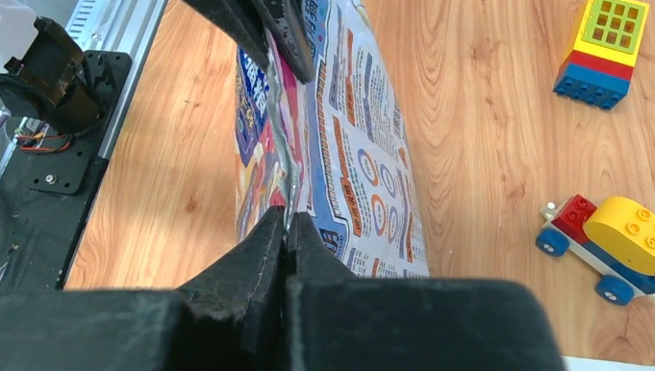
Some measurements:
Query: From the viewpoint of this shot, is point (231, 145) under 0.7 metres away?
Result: yes
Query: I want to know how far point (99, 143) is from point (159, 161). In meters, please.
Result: 0.08 metres
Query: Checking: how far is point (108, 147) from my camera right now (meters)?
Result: 0.48 metres
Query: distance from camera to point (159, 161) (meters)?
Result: 0.48 metres
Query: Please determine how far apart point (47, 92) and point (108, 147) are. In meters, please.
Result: 0.11 metres
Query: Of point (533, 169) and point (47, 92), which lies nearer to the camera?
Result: point (47, 92)
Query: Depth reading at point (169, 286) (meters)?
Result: 0.42 metres
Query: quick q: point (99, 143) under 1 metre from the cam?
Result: yes
